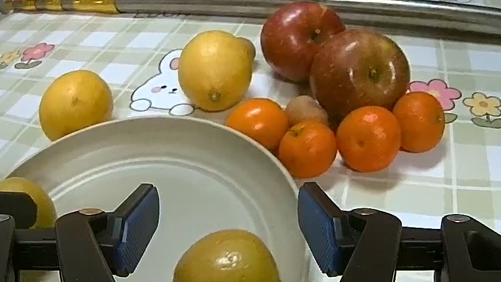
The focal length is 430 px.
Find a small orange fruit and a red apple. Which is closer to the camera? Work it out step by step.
Small orange fruit: at (369, 132), depth ≈ 23.3 cm
Red apple: at (293, 34), depth ≈ 30.7 cm
Comparison: 23.3 < 30.7
Closer to the camera: small orange fruit
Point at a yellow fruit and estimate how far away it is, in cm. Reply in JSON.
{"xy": [75, 101], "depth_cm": 27.4}
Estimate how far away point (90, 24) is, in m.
0.489
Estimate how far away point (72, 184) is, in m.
0.261
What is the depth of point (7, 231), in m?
0.080
